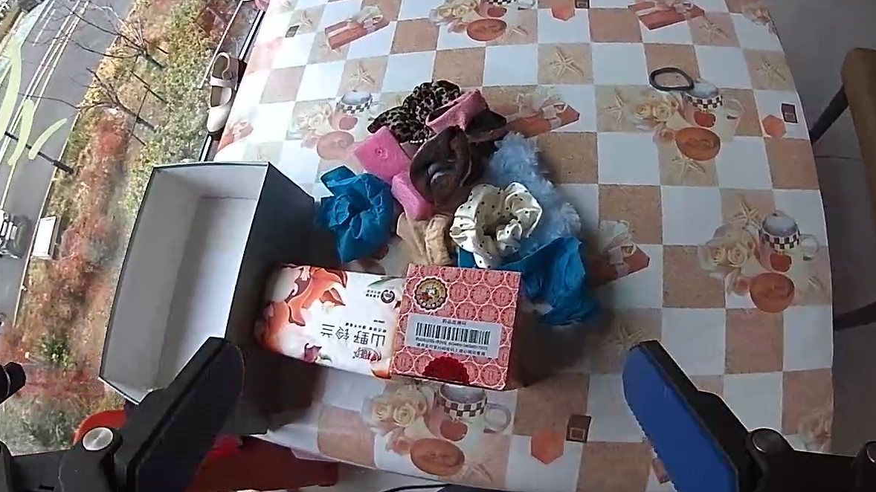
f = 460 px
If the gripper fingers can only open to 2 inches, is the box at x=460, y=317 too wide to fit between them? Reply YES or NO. YES
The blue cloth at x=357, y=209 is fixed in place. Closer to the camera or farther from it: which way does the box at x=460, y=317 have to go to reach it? farther
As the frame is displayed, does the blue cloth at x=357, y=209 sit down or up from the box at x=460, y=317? up
